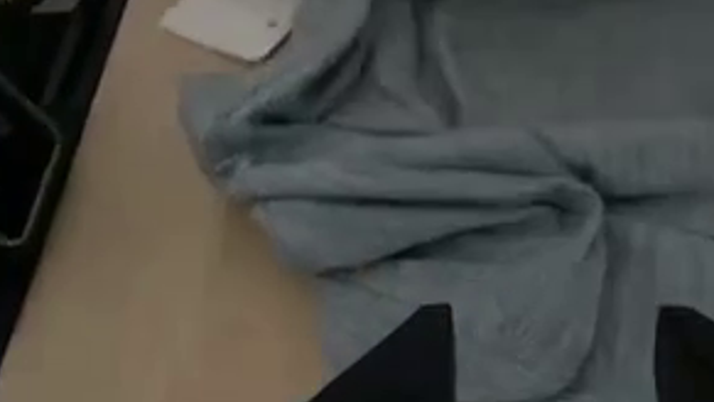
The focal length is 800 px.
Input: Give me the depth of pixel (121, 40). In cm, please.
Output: About 29.5 centimetres from the camera.
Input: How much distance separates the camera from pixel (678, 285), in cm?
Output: It's roughly 19.0 centimetres from the lens.
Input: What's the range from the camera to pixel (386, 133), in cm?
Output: I'd estimate 23.3 centimetres.
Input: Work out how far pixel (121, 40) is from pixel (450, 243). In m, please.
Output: It's about 0.151 metres.
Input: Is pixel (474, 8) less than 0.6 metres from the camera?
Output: yes
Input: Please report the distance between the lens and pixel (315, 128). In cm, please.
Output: Depth: 23.7 centimetres.
